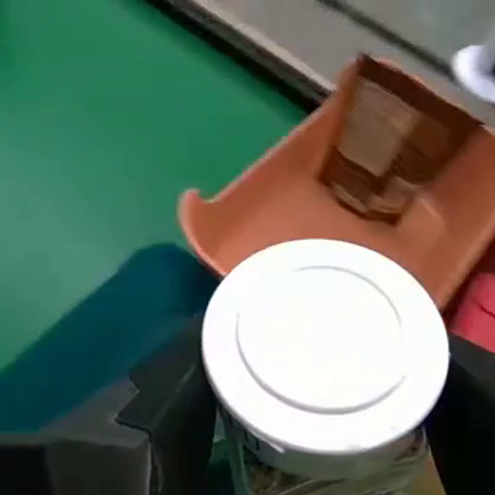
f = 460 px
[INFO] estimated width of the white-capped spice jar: 4.4cm
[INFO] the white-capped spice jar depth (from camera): 8.5cm
